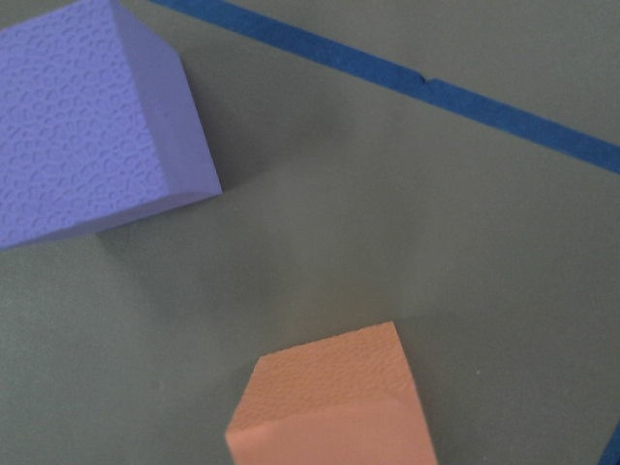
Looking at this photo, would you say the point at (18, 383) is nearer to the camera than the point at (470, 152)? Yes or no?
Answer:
No.
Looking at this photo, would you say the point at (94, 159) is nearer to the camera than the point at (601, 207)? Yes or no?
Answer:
Yes.
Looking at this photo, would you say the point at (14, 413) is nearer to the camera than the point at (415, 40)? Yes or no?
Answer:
No.
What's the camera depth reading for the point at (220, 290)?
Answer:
Approx. 0.20 metres.
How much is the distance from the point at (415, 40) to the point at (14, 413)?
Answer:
Approx. 0.24 metres.
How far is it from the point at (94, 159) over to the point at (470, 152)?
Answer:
Approx. 0.14 metres.
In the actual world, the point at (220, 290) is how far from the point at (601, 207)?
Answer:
Approx. 0.16 metres.
